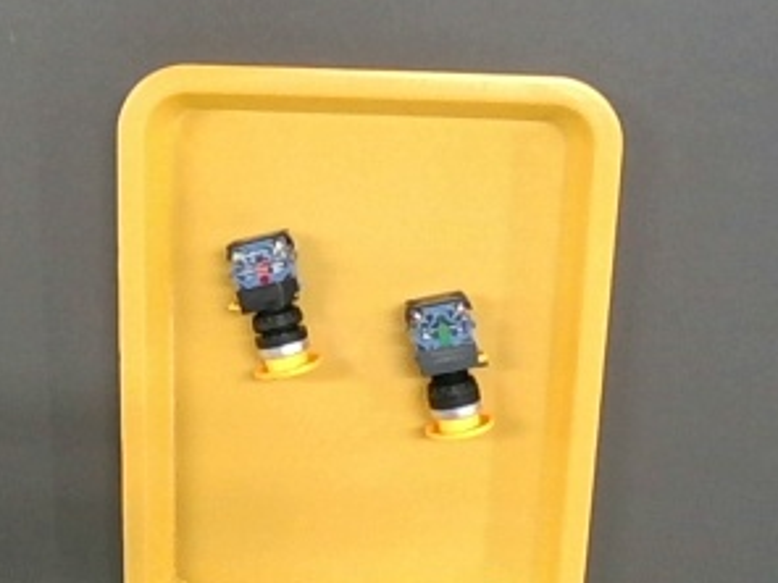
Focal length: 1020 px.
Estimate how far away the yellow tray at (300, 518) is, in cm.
55.9
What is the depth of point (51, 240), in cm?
57.5
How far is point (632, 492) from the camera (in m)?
0.596
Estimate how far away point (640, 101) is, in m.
0.549
